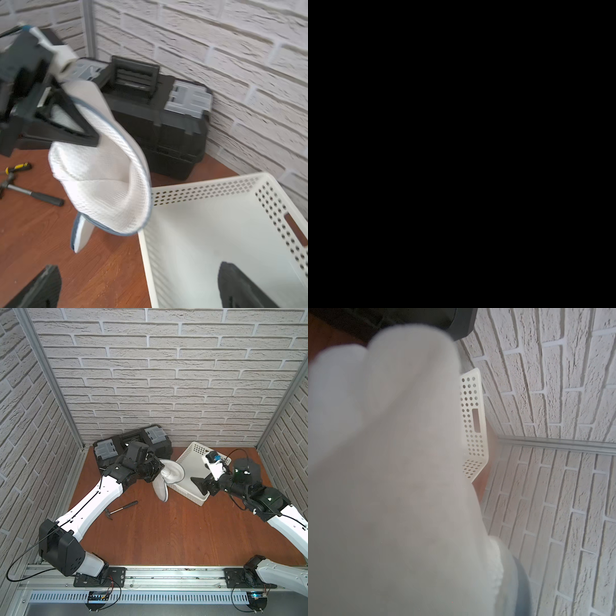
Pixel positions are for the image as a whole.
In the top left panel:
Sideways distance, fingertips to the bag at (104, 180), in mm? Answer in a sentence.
With respect to the gripper tips, the lateral displacement of the bag at (104, 180) is 44 millimeters left.
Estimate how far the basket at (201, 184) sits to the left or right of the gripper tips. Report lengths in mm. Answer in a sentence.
The side offset from the fingertips to the basket at (201, 184) works out to 135 millimeters right.
